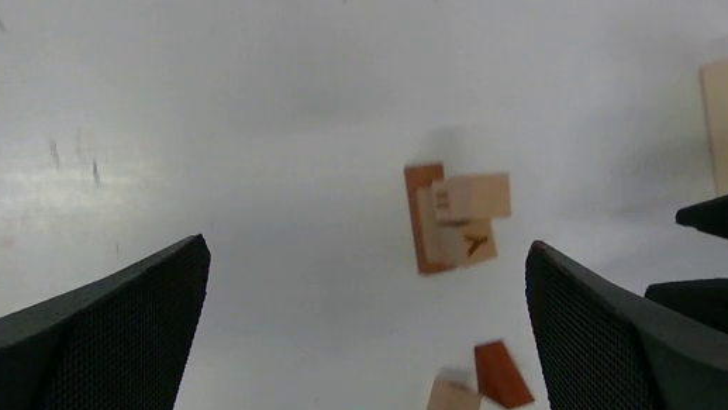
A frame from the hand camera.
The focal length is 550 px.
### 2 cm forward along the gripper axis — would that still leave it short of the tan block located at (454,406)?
yes

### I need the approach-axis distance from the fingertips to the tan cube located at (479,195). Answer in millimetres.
about 152 mm

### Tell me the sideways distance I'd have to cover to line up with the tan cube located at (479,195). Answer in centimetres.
right by 6.8 cm

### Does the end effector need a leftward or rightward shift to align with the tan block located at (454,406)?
right

